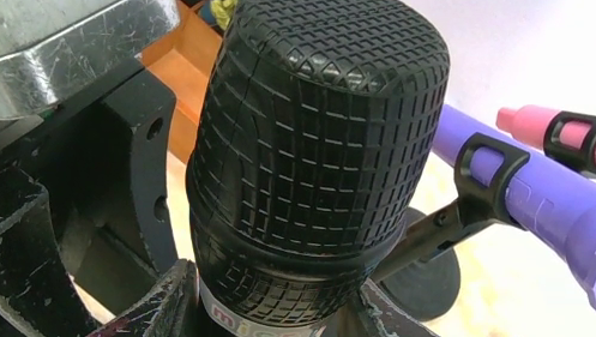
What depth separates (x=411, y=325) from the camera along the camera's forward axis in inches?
3.86

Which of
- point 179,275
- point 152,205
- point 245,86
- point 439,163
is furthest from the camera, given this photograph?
point 439,163

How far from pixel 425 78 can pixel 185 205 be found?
0.329 metres

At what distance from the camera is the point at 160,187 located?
156 millimetres

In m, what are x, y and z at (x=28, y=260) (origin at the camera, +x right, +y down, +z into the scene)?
(-0.063, 0.021, 0.117)

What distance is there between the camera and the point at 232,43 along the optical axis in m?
0.085

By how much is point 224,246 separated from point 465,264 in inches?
18.39

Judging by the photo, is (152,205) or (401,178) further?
(152,205)

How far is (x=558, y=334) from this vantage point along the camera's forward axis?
543 millimetres

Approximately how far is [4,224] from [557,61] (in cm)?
58.6

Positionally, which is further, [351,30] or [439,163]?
[439,163]

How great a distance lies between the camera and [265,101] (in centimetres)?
8.0

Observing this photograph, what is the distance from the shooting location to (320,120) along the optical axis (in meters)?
0.079

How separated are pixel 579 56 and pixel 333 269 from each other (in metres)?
0.550

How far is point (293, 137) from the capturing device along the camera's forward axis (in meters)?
0.081

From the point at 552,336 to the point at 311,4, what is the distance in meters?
0.557

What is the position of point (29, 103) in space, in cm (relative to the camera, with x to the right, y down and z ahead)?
(-4.2, -1.0, 8.1)

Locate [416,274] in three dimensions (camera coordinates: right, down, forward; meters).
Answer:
(0.105, 0.094, 0.456)

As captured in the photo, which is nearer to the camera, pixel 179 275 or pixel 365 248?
pixel 365 248

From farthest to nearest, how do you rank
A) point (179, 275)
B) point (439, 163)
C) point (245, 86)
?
point (439, 163)
point (179, 275)
point (245, 86)

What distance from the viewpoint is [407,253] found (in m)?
0.332

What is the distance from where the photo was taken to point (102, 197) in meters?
0.154
